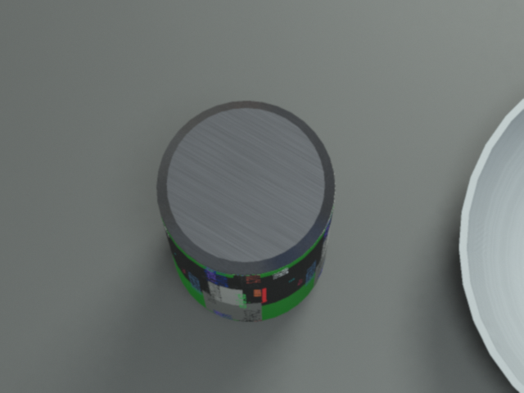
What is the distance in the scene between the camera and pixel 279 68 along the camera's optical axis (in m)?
0.788

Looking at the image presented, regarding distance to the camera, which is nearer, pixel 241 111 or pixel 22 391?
pixel 241 111

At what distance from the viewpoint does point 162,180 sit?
2.146 feet

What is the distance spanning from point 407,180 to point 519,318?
79 mm

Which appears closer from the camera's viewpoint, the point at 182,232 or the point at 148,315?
the point at 182,232

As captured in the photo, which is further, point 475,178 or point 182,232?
point 475,178

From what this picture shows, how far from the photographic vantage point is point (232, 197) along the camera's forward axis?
25.61 inches

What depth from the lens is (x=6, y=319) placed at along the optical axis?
0.764 m

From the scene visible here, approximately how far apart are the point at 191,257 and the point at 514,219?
0.171 meters

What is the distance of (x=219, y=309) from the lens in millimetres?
741

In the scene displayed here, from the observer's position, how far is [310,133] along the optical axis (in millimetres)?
658

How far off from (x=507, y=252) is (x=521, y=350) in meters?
0.043

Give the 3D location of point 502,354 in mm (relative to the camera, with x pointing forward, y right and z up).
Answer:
(721, 98, -64)

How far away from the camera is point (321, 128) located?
78.2 centimetres

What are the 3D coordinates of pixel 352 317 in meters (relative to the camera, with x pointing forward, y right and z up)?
(0.764, 0.039, -0.052)

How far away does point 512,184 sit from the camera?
2.478 feet

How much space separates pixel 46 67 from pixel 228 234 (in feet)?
0.587

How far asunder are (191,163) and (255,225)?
1.30 inches

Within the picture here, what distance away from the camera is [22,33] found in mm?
793

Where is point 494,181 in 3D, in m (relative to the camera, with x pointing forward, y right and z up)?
(0.746, 0.098, 0.006)

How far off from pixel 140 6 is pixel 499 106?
16.6cm
